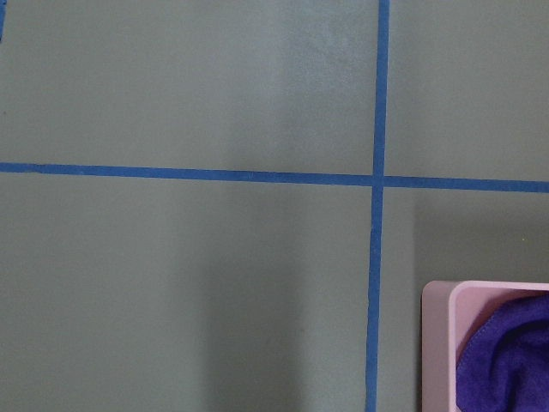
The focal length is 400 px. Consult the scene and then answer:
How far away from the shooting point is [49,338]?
1.249ft

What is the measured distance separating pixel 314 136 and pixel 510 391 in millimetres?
270

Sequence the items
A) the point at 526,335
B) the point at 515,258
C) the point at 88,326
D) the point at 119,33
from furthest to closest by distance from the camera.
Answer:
1. the point at 119,33
2. the point at 88,326
3. the point at 515,258
4. the point at 526,335

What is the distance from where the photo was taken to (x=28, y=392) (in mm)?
378

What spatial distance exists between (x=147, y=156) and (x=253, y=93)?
120 millimetres

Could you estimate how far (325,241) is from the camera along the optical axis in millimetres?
363

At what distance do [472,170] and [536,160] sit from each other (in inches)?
2.20

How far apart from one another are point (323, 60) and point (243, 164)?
4.94 inches

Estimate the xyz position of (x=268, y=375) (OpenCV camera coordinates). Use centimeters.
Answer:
(-0.6, 15.3, 35.6)

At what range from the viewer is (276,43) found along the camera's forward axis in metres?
0.39

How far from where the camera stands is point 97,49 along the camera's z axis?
1.324 feet

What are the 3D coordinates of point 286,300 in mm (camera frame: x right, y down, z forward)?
(10, 88, 361)

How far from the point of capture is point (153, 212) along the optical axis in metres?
0.38

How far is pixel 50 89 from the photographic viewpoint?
15.95 inches

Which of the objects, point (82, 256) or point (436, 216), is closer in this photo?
point (436, 216)

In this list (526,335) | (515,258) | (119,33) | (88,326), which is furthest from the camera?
(119,33)

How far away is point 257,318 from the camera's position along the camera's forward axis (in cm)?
36.2

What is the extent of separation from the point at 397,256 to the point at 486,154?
12.1 centimetres

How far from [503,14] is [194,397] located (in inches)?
17.85

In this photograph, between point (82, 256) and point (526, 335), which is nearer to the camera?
point (526, 335)

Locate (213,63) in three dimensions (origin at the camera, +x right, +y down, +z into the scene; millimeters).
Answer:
(-61, -139, 390)

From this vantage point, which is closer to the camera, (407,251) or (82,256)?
(407,251)

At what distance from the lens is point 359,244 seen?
1.179 ft
